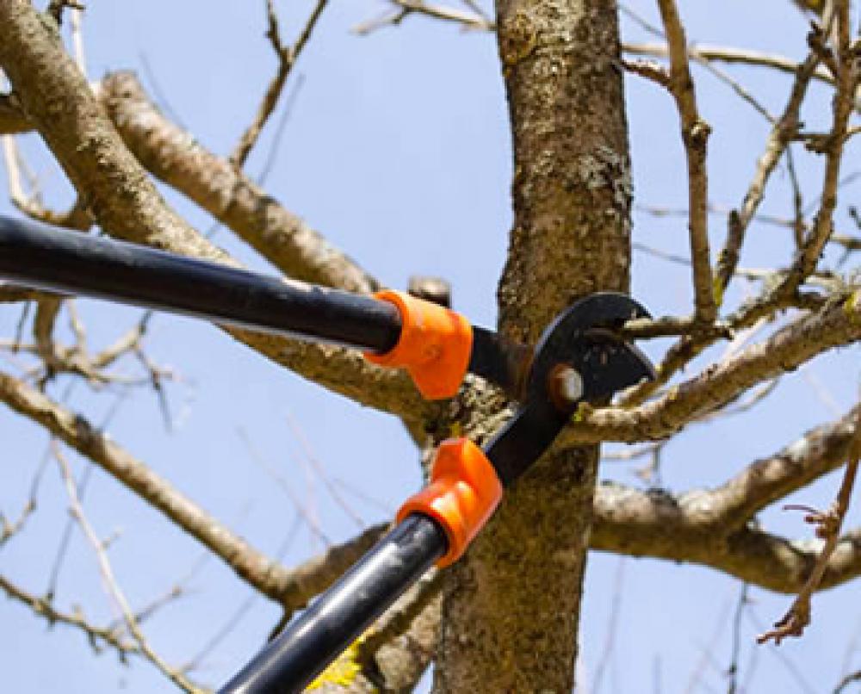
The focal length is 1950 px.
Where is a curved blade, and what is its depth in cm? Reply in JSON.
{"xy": [591, 349], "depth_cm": 115.8}
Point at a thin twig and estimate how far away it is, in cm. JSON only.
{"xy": [761, 178], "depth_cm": 123.0}
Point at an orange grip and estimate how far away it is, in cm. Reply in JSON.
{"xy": [458, 495], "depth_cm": 105.4}
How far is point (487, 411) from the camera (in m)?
1.25
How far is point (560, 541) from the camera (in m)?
1.20
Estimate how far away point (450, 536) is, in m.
1.04
